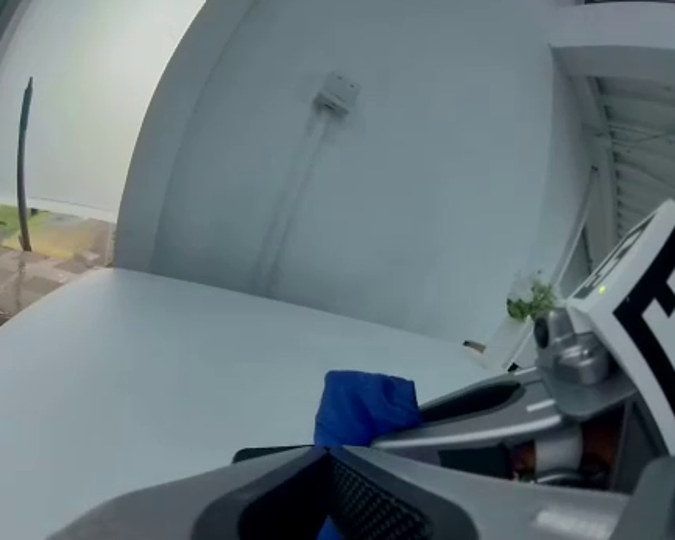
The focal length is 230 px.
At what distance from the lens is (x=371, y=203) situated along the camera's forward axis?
0.668m

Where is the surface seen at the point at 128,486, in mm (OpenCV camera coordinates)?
(-121, 116, 67)

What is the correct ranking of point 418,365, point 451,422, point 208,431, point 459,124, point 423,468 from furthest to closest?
point 459,124
point 418,365
point 208,431
point 451,422
point 423,468

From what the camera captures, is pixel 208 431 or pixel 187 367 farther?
pixel 187 367

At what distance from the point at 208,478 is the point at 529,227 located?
149.3cm

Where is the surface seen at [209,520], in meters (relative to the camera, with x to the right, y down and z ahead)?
(-0.030, 0.057, 0.030)

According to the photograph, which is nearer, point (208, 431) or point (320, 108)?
point (208, 431)

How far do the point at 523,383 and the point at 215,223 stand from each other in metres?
0.584

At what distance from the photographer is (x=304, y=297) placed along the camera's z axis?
0.657 meters

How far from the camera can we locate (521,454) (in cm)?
6.1

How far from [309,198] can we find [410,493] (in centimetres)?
60.4

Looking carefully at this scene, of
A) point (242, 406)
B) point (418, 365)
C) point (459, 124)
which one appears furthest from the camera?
point (459, 124)

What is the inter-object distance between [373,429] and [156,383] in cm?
18.6

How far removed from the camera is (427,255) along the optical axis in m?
0.811

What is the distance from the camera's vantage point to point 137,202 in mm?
406

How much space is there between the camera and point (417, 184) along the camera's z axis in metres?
0.713

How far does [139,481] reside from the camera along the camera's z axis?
7.3cm

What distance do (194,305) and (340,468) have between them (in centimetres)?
33.7

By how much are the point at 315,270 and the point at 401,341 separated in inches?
11.63

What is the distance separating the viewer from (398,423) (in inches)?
4.02

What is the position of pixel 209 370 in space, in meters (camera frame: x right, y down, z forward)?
(-0.130, 0.098, 0.201)

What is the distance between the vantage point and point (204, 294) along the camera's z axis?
0.384 m

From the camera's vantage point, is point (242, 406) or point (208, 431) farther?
point (242, 406)
